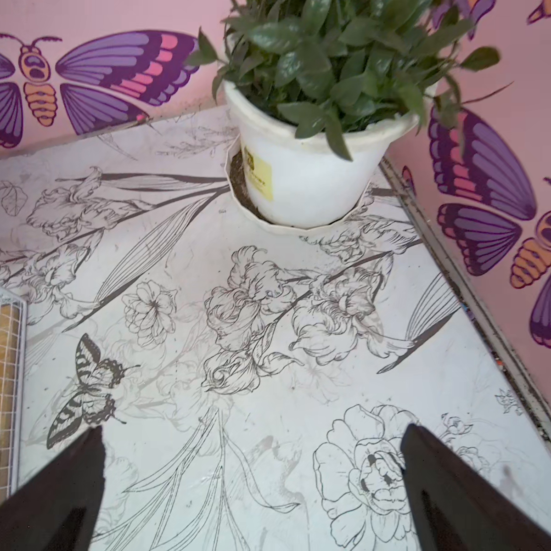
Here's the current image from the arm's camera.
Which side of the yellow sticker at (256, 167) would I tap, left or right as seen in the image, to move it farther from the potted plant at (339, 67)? right
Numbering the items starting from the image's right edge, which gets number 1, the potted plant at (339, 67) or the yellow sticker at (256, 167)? the potted plant
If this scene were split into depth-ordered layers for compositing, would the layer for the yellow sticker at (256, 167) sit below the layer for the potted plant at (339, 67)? yes
